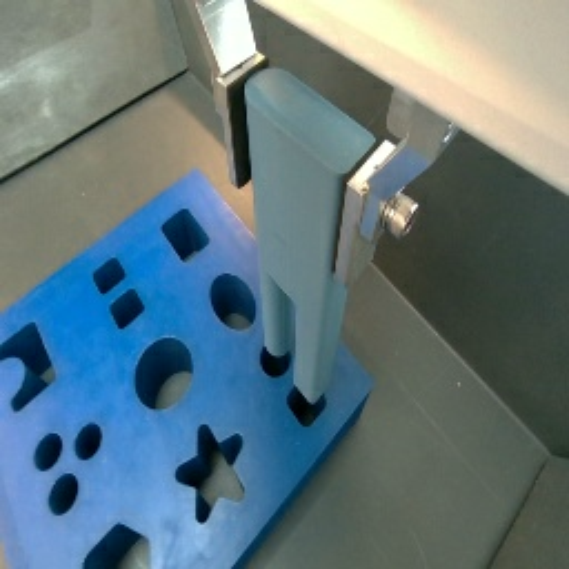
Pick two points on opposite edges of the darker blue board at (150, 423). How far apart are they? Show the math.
Physical size ≈ 23.1 cm
Edges: (38, 287), (252, 546)
Size in pixels = √((252 − 38)² + (546 − 287)²) = 336 px
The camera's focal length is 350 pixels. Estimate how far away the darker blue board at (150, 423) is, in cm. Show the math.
Depth = focal length × physical size / size in pixels = 350 × 23.1 / 336 = 24.1 cm
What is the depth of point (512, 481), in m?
0.263
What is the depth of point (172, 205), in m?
0.319
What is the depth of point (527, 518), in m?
0.243
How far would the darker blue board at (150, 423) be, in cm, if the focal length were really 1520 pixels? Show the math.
Depth = focal length × physical size / size in pixels = 1520 × 23.1 / 336 = 104.5 cm
